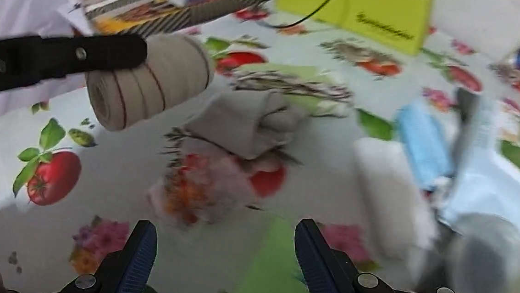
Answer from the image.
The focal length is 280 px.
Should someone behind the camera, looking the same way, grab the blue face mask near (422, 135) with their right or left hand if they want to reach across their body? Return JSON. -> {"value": "left"}
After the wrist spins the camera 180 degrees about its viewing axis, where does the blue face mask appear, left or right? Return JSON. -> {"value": "left"}
